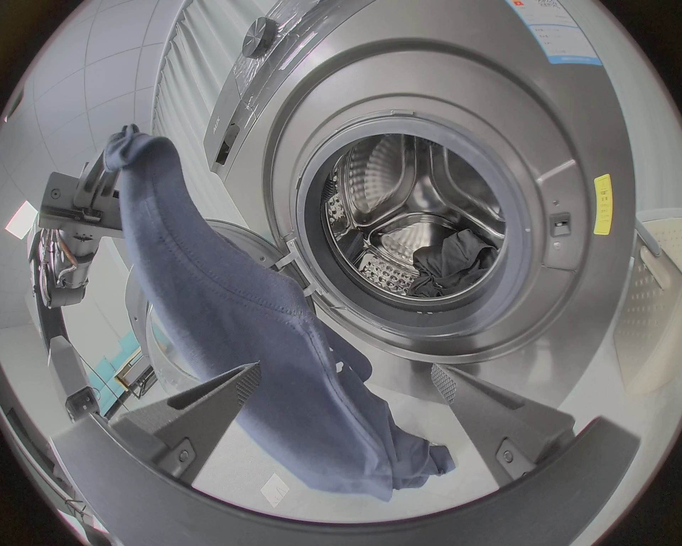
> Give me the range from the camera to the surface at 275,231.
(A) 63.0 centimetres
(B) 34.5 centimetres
B
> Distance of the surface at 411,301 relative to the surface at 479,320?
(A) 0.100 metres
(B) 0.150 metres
B
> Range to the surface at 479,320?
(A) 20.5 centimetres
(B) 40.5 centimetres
A
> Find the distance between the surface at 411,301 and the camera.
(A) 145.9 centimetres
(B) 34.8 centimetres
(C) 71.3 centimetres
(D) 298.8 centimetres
B
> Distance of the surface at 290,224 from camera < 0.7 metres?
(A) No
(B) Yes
B
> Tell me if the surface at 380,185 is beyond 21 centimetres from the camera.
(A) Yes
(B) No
A
